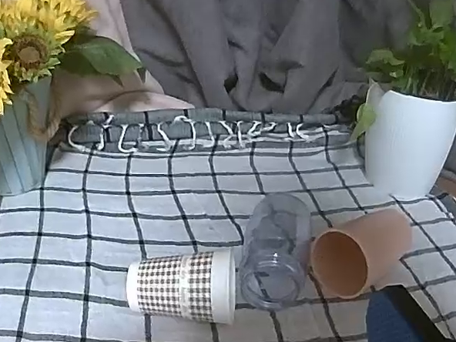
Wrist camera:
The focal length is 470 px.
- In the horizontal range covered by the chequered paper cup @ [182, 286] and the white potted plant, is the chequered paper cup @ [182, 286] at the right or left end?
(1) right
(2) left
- 2
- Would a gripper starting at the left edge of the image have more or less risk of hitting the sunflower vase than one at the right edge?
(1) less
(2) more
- 2
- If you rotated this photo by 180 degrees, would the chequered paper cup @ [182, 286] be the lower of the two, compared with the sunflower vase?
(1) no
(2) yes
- 1
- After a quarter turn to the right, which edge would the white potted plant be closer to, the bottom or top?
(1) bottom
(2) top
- 1
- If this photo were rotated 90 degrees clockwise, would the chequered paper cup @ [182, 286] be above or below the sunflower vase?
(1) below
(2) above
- 1
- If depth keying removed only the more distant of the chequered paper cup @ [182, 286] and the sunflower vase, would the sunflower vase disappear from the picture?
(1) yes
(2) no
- 1
